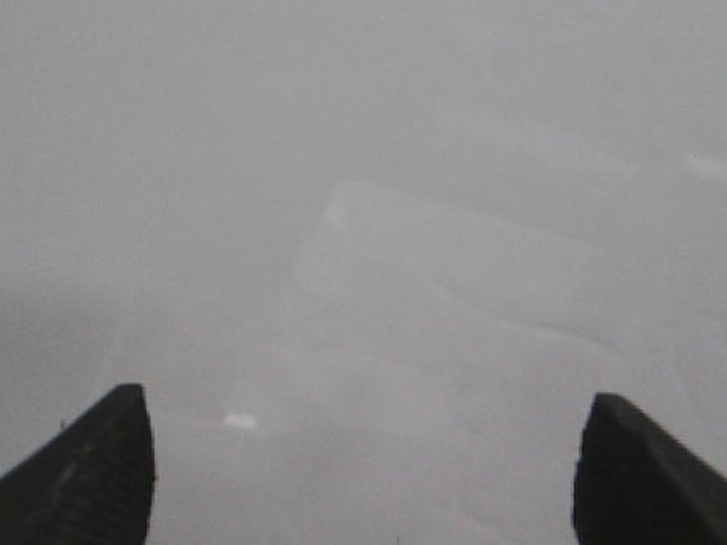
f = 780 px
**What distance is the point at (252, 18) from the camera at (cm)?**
20.9

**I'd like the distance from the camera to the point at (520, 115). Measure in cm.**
22.2

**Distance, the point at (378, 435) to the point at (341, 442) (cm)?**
1.1

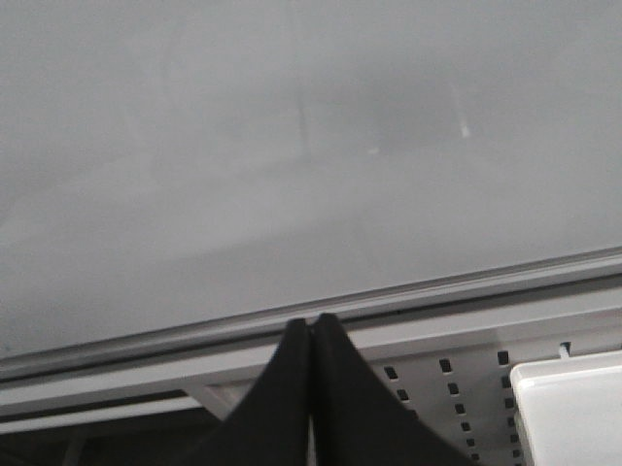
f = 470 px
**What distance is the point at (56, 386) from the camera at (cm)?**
36.6

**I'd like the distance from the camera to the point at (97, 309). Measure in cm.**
28.4

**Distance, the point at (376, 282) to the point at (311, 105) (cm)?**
11.7

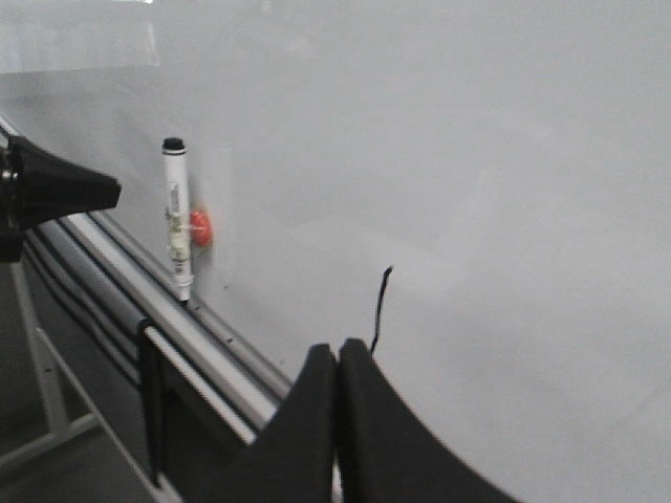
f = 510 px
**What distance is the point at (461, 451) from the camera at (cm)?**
26.2

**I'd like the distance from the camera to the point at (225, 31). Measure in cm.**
30.6

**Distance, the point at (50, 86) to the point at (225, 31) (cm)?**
32.4

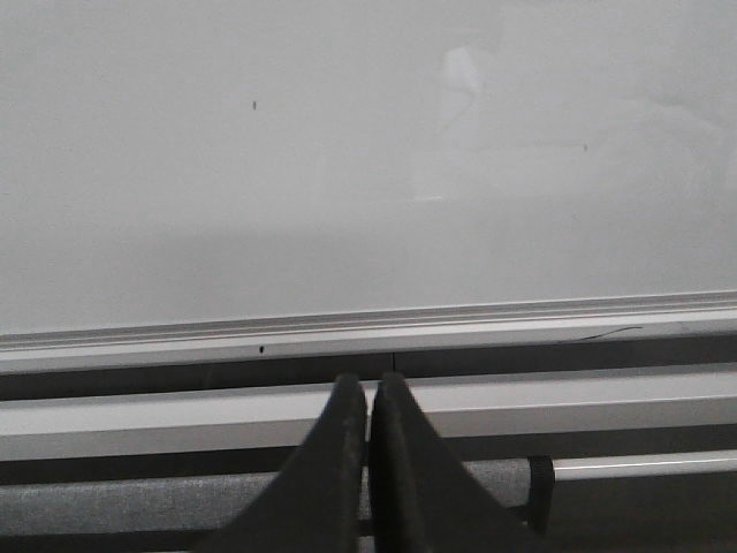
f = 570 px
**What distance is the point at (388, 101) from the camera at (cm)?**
18.9

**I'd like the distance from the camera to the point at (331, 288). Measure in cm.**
23.7

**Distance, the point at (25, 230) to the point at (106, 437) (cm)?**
9.7

